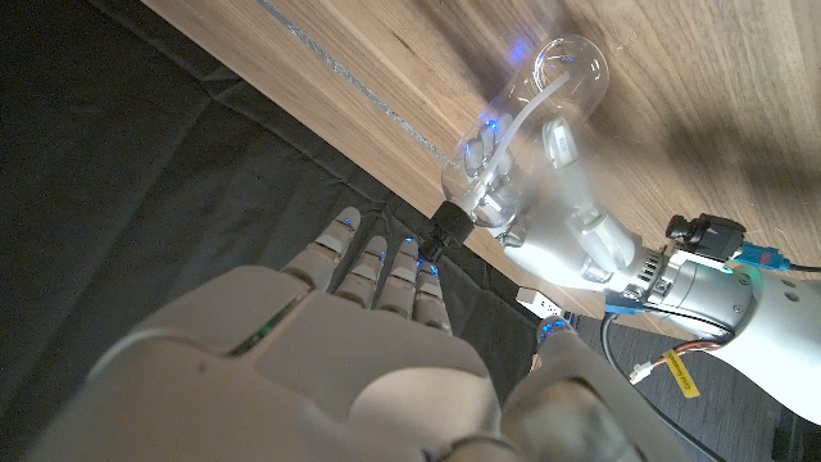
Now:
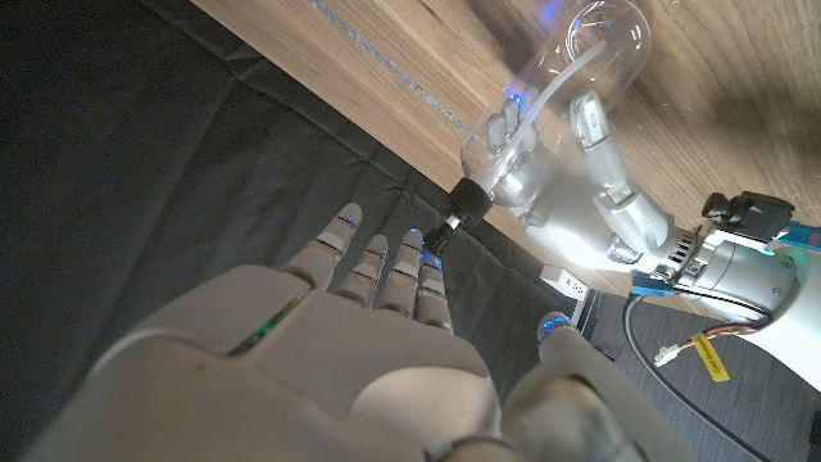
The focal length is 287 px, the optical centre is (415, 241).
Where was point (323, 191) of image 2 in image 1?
[299, 212]
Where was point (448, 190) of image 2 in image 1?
[426, 213]
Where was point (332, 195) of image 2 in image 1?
[308, 216]
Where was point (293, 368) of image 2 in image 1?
on the gripper
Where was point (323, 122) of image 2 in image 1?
[301, 144]
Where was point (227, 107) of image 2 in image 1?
[201, 125]
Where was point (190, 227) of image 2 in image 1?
[153, 247]
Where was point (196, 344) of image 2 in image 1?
on the gripper
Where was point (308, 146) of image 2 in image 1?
[285, 167]
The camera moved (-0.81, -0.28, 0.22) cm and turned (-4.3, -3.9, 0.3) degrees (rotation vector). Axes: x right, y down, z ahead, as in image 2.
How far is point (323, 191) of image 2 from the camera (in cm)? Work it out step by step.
Match in image 1: (299, 212)
Lens distortion: small
Without the rotation = (299, 212) rotated by (4.3, 3.9, -0.3) degrees = (320, 192)
Parallax in x = 320 - 323 = -3 px, too small to triangulate
Estimated depth ≈ 63.2 cm
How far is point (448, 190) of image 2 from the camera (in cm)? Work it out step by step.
Match in image 1: (426, 213)
Lens distortion: small
Without the rotation = (426, 213) rotated by (4.3, 3.9, -0.3) degrees = (446, 191)
Parallax in x = 446 - 448 = -2 px, too small to triangulate
Estimated depth ≈ 74.5 cm
